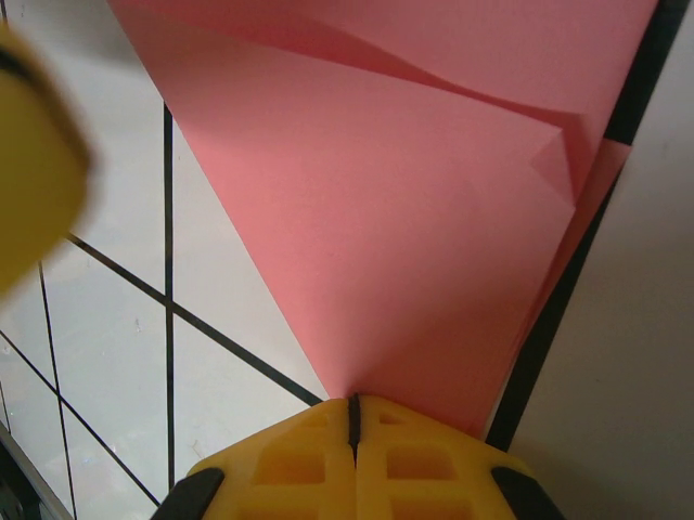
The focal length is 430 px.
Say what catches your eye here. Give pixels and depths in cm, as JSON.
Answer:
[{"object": "paper", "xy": [401, 217], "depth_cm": 7.4}]

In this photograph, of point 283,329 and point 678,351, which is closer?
point 678,351

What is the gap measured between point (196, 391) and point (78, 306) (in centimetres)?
7.9

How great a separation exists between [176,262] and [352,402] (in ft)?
0.229

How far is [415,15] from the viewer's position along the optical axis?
0.207 ft

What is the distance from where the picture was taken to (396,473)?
7.2 cm

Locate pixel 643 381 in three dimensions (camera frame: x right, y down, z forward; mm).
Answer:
(42, 17, 61)

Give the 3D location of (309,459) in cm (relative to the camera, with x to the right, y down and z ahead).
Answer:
(-0.6, 3.3, 7.1)

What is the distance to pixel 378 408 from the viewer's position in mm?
83

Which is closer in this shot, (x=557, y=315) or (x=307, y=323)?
(x=557, y=315)

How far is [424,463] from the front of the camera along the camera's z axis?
0.072 metres

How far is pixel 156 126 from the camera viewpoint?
114mm

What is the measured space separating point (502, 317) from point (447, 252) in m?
0.014

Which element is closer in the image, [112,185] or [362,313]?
[362,313]

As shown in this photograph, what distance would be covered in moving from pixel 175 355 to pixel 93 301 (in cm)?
5.3

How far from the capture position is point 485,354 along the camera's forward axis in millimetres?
72

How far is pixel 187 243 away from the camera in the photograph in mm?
119

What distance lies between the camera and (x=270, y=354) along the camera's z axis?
0.357ft
